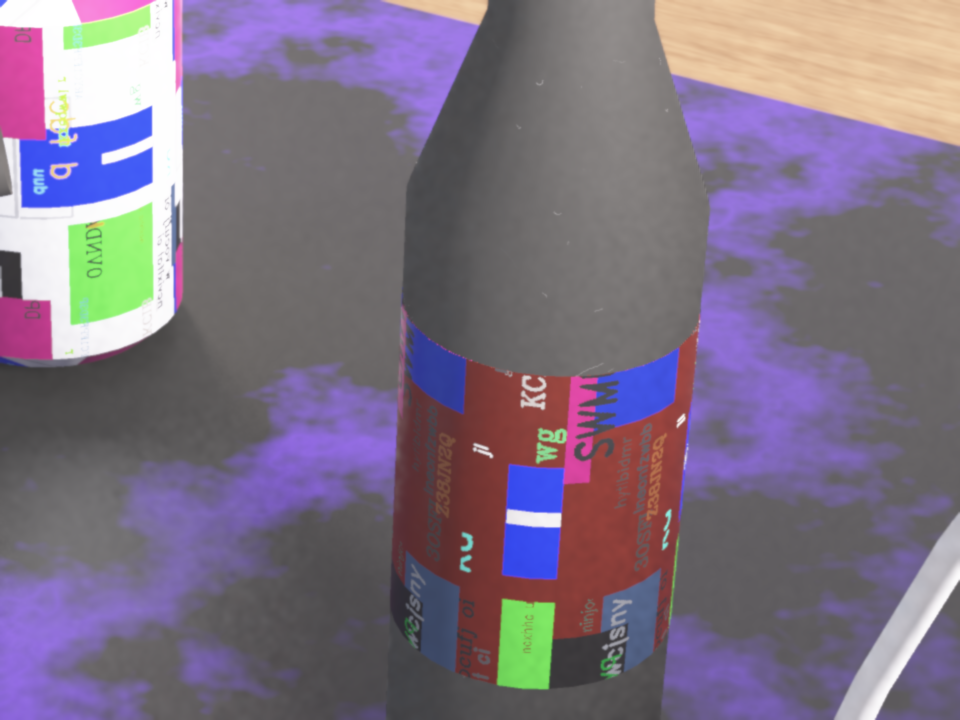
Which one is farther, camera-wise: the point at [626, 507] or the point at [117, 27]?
the point at [117, 27]
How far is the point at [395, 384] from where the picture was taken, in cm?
~79.3 cm
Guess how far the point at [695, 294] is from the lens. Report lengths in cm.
~58.9 cm
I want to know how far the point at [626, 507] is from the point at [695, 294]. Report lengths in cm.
~4.5 cm
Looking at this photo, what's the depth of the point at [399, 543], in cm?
~62.2 cm
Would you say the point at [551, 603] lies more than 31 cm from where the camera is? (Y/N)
Y
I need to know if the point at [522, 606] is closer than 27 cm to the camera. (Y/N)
N
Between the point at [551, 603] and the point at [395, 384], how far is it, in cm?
~19.5 cm
